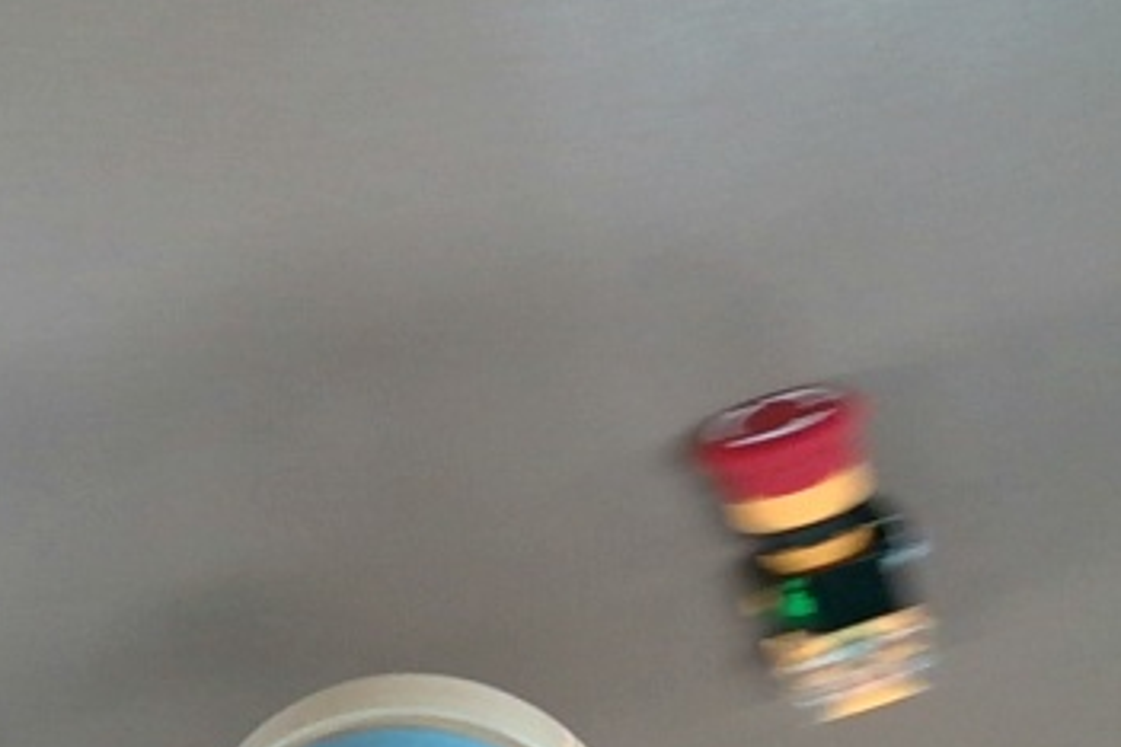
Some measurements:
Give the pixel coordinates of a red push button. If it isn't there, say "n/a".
(812, 550)
